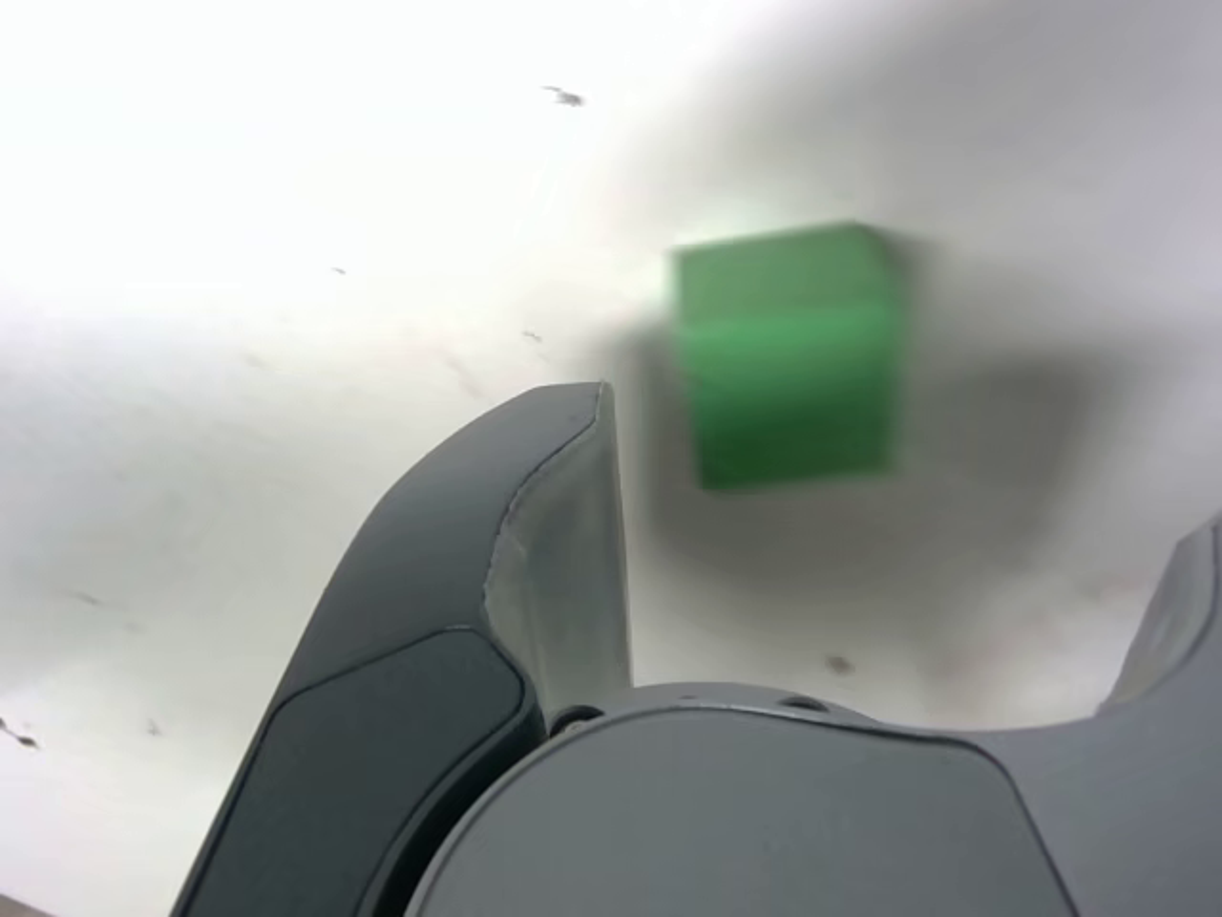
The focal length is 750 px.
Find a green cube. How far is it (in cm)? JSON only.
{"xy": [791, 316], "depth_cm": 13.9}
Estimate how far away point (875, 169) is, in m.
0.154
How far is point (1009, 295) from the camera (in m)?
0.169
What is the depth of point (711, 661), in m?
0.253
